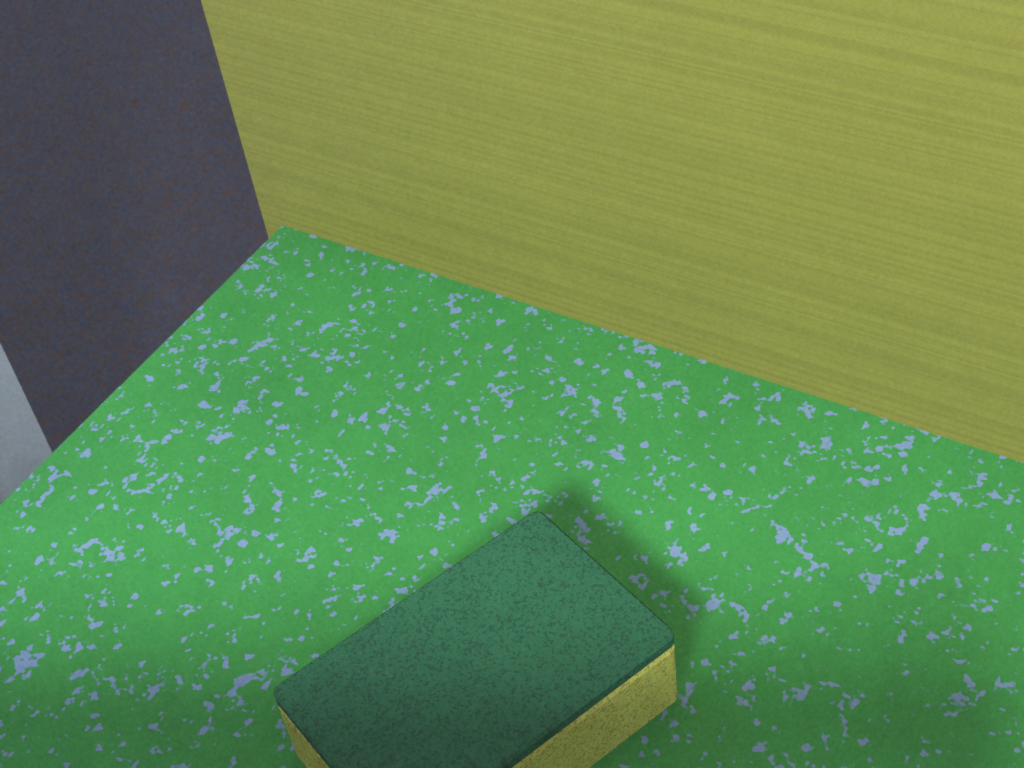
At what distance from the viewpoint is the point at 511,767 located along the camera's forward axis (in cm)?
47.9

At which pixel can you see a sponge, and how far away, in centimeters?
(490, 667), 50.0 centimeters

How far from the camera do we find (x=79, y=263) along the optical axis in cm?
185.2

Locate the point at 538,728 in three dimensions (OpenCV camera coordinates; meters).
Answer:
(0.008, 0.109, 0.482)

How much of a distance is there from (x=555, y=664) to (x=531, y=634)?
1.5 centimetres

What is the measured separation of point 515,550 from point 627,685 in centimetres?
6.4

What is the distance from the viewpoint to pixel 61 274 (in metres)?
1.841

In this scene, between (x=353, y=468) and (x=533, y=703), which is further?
(x=353, y=468)

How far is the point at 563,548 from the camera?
53.2cm

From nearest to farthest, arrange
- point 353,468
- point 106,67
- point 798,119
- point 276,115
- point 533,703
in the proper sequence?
point 533,703 < point 798,119 < point 353,468 < point 276,115 < point 106,67

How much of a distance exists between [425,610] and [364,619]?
56 millimetres

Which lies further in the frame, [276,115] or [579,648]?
[276,115]

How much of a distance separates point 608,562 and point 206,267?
1.325 m

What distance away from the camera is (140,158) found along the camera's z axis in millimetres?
1994

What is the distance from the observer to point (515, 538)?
0.537 meters

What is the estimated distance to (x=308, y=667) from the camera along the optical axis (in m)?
0.508

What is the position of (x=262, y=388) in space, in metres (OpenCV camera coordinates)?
(-0.108, 0.002, 0.662)

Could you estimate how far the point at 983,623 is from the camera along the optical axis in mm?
538
